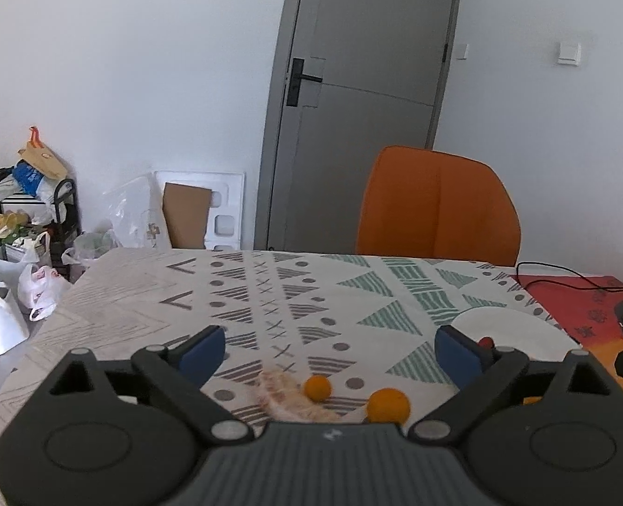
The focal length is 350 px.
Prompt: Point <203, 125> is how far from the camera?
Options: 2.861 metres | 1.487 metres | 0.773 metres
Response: 1.487 metres

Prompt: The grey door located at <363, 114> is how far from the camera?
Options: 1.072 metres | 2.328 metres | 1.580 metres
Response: 1.580 metres

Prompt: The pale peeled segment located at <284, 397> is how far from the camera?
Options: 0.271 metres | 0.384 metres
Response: 0.271 metres

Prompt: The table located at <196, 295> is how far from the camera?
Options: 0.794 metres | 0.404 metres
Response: 0.404 metres

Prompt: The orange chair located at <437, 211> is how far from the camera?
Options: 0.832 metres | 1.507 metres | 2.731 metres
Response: 0.832 metres

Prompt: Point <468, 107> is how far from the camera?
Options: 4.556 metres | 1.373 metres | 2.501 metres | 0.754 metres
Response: 1.373 metres

